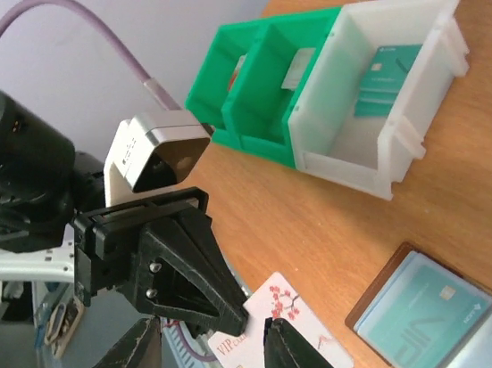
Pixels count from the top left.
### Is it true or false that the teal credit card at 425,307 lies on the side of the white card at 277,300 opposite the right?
False.

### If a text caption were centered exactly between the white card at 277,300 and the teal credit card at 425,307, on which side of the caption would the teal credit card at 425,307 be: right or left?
Right.

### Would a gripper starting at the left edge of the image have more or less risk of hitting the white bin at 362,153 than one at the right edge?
Less.

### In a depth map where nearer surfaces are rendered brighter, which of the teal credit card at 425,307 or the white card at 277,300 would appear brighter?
The white card.

